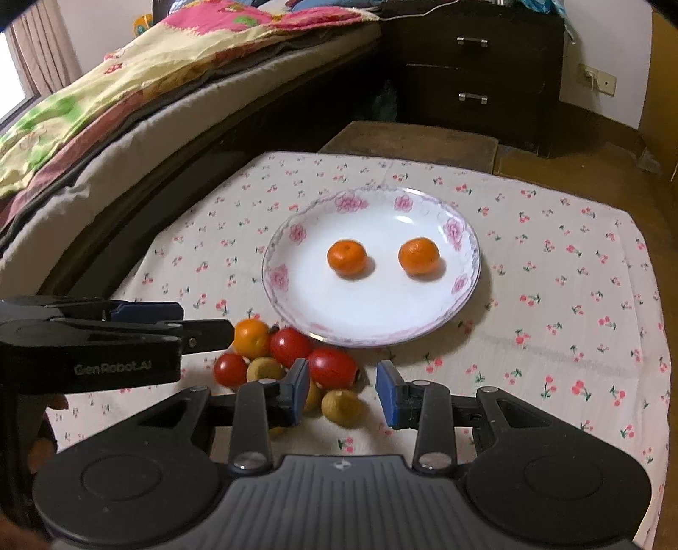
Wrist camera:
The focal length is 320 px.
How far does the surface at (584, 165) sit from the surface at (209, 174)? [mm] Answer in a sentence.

They're about 1133 millimeters apart.

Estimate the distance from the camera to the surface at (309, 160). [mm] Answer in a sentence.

The surface at (309, 160) sits about 443 millimeters away.

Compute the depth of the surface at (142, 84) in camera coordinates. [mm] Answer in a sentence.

I'd estimate 313 millimeters.

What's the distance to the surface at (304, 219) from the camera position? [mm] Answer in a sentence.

The camera is 309 millimeters from the surface at (304, 219).

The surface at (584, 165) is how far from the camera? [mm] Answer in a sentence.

That's 785 millimeters.

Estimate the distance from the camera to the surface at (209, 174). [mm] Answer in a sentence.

It's roughly 429 millimeters from the lens.

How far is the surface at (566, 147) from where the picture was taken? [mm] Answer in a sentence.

I'd estimate 856 millimeters.

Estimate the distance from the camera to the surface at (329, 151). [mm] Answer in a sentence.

I'd say 478 millimeters.

